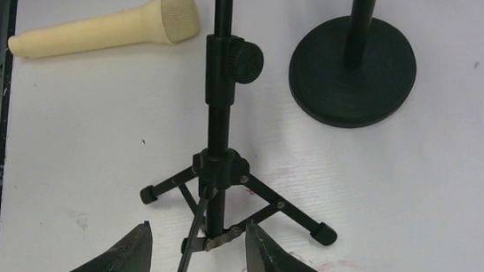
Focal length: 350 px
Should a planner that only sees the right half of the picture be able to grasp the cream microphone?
No.
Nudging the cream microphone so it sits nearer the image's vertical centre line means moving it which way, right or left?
Right.
